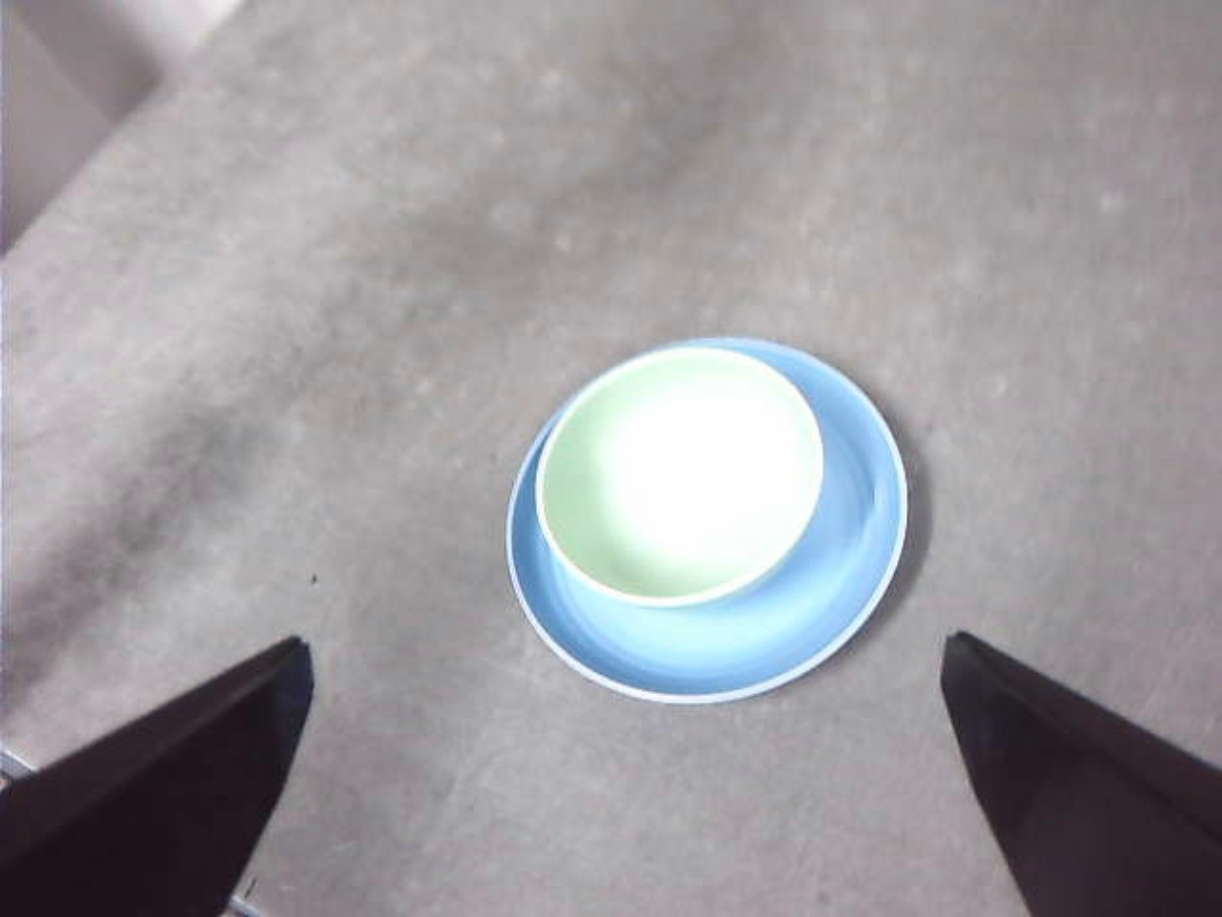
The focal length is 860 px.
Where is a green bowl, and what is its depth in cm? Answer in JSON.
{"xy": [680, 469], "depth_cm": 45.3}
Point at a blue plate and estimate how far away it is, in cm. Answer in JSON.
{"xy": [732, 648], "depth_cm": 40.5}
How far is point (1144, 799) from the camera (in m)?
0.080
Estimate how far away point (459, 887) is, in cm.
38.6
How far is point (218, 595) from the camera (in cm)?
50.3
